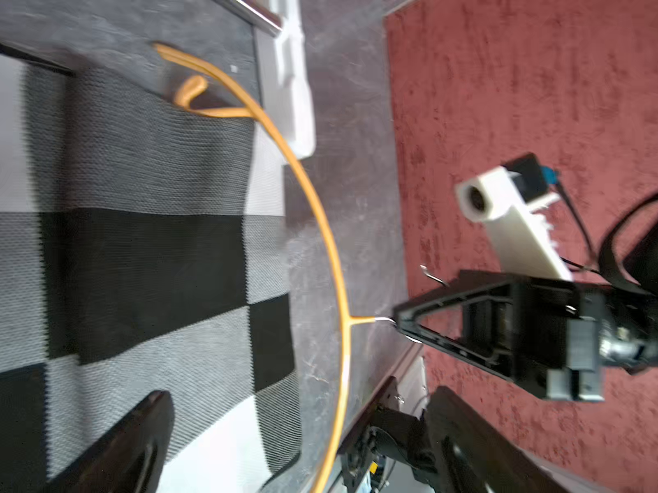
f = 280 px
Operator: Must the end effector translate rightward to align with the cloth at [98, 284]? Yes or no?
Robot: no
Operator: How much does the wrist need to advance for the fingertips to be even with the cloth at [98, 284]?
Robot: 73 mm
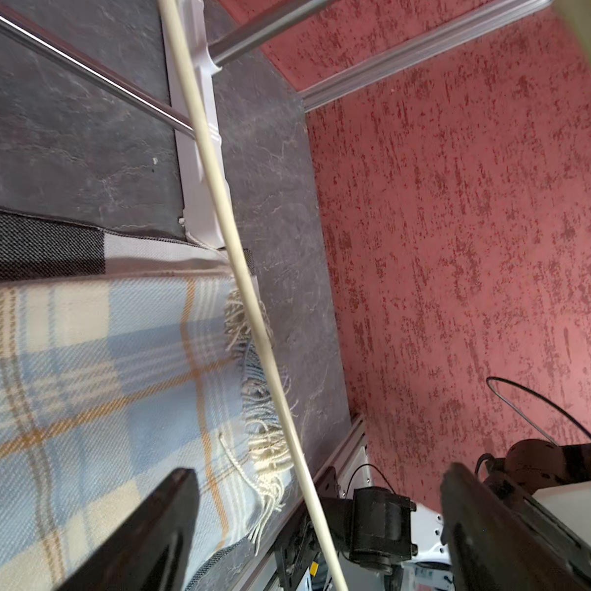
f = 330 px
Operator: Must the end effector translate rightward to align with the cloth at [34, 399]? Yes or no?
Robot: no
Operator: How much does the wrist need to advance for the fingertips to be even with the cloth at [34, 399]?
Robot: 87 mm
